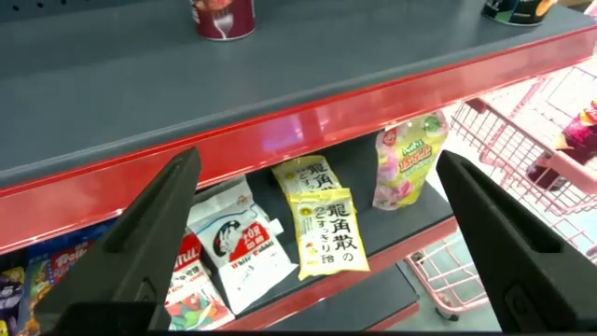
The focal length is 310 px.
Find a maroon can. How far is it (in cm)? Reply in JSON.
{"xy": [222, 17], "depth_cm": 30.5}
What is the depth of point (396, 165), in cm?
58.3
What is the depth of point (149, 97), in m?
0.250
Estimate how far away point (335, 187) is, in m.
0.678
